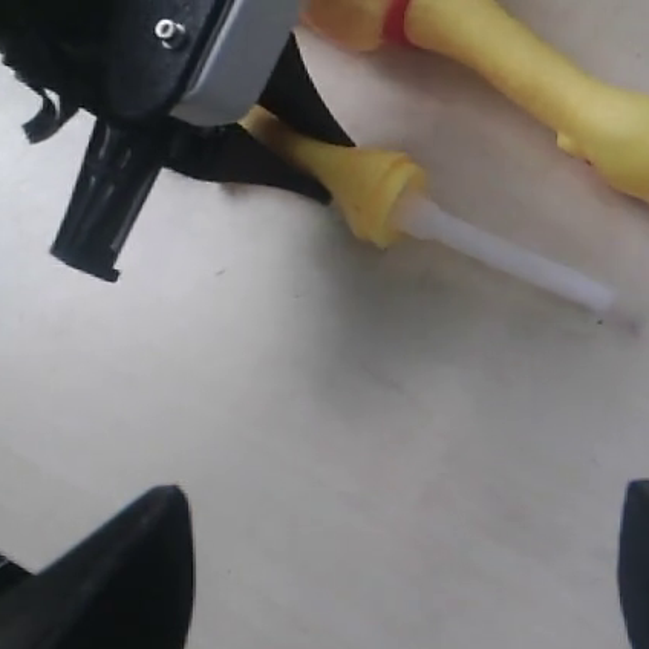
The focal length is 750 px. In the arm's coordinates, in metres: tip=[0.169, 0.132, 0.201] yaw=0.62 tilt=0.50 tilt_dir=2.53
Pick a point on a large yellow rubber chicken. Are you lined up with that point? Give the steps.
Large yellow rubber chicken: pixel (645, 146)
Spot straight below the gripper: (481, 465)
Gap right in the image ≈ 0.063 m
Gap up in the image ≈ 0.122 m
Image right, in the arm's axes = (cos(yaw), sin(yaw)) = (cos(0.62), sin(0.62)) = (0.814, 0.581)
Image up, in the arm's axes = (-sin(yaw), cos(yaw)) = (-0.581, 0.814)
Move = gap right × image right + gap up × image up = 0.063 × (0.814, 0.581) + 0.122 × (-0.581, 0.814) = (-0.020, 0.136) m
New position = tip + move = (0.169, 0.132) + (-0.020, 0.136) = (0.149, 0.268) m
Distance to move = √((-0.020)² + 0.136²) = 0.137 m
Lined up (within 0.02 m)? 0.137 ≥ 0.02, so no
